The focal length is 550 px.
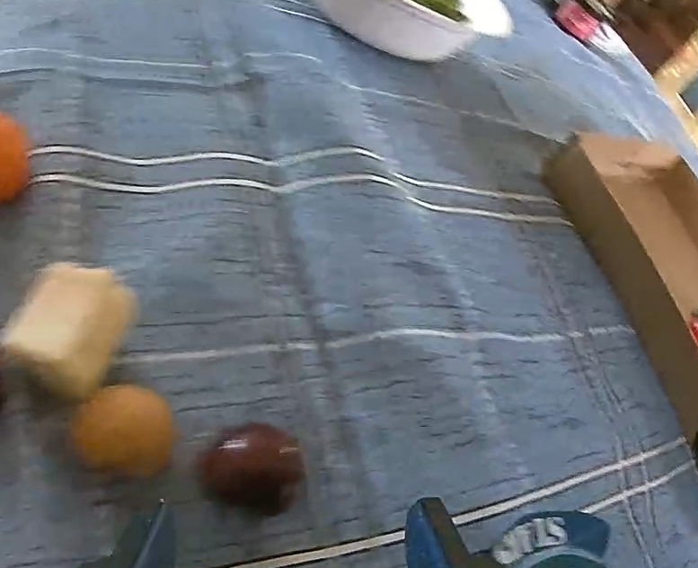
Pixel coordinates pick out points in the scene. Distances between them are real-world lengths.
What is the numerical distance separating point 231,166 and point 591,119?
364mm

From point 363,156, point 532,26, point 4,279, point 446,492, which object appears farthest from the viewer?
point 532,26

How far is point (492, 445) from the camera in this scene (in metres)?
0.204

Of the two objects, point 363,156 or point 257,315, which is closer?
point 257,315

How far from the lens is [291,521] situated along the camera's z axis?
156mm

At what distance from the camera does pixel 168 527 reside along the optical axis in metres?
0.102

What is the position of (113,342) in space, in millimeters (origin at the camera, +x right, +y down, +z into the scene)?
(-66, 15, 146)

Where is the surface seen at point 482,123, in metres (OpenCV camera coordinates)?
(0.086, -0.104, 0.339)

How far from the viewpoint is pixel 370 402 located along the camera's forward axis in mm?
190

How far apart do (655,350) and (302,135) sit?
0.747ft

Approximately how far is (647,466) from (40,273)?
284 millimetres

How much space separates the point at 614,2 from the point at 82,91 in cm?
60.4

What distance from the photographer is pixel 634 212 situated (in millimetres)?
383

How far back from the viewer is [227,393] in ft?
0.558

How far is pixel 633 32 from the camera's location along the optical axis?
9.240ft

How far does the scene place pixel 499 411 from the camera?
0.703 ft

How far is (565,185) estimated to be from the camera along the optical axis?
32.4 centimetres

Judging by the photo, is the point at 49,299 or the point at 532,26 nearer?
the point at 49,299

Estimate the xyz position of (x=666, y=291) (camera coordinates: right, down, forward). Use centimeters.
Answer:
(17.7, -0.2, 27.4)

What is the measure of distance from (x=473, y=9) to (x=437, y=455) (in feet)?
1.011

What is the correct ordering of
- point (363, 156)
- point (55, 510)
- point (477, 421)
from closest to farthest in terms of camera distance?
point (55, 510)
point (477, 421)
point (363, 156)

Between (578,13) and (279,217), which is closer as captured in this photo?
(279,217)

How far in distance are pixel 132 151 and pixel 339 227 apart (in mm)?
89
